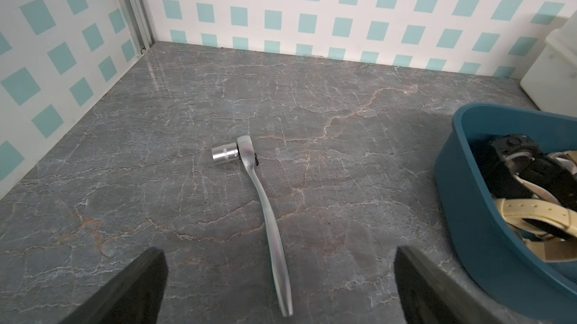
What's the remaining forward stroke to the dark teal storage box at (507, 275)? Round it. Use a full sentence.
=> Counting only the direction the gripper points, the dark teal storage box at (507, 275) is ahead of the jaw tips by 4 centimeters.
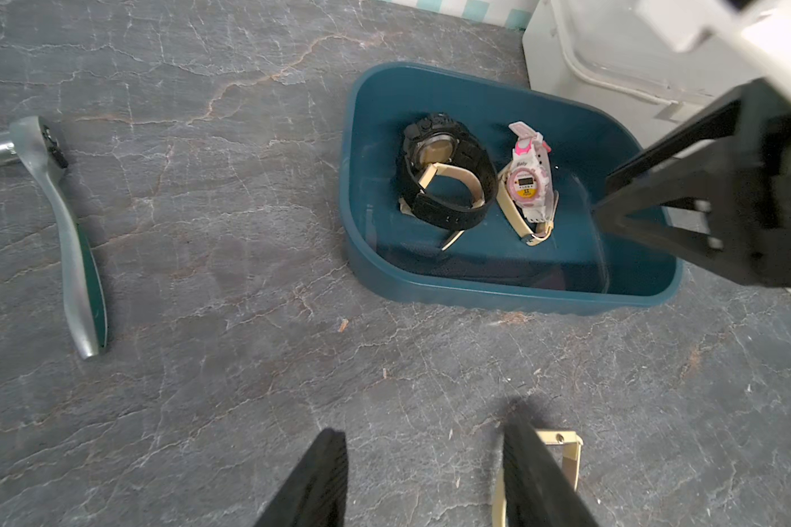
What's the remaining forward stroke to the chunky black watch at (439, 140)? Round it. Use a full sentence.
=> Counting only the direction the gripper points, the chunky black watch at (439, 140) is ahead of the jaw tips by 22 centimeters.
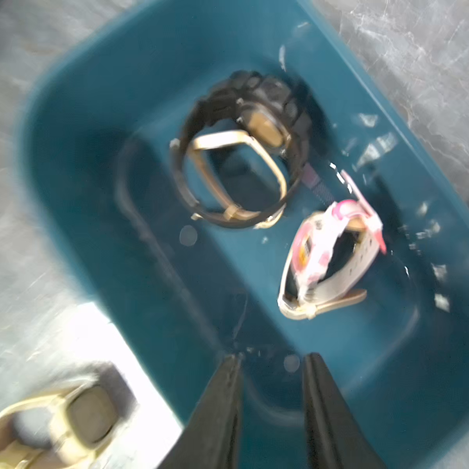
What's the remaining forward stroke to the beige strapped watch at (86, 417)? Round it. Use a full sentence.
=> Counting only the direction the gripper points, the beige strapped watch at (86, 417) is ahead of the jaw tips by 3 centimeters.
